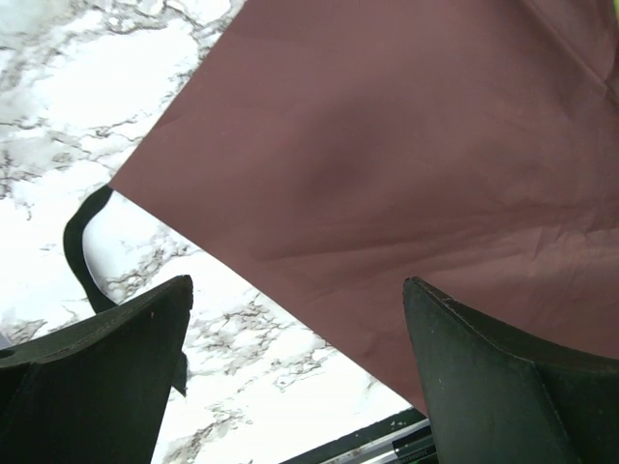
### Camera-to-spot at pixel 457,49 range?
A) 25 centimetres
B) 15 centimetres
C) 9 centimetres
A

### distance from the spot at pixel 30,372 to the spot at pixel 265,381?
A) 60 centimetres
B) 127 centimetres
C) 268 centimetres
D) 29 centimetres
D

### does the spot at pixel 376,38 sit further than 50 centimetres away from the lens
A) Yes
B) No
B

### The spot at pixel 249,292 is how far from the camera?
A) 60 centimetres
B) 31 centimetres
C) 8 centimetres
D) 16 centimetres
B

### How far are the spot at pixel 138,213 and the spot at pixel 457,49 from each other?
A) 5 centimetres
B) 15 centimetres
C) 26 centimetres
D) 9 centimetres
C

